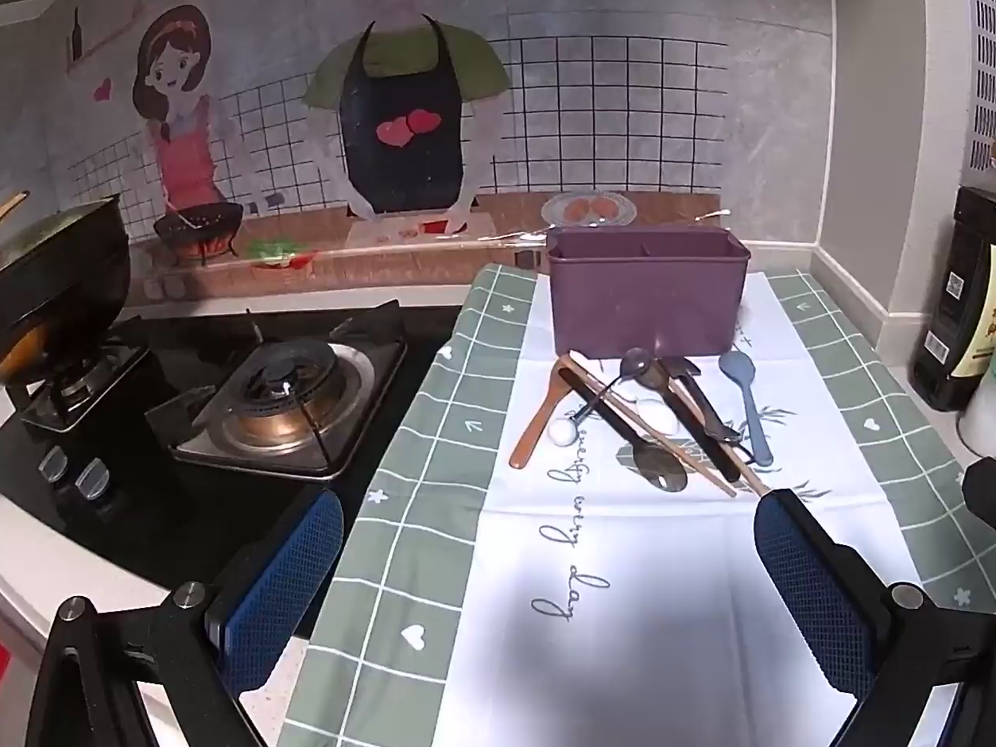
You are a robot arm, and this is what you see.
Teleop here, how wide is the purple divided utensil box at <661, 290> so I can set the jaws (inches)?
7.1 inches
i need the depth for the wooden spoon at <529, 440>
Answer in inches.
15.1 inches
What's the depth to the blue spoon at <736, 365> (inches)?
17.6 inches
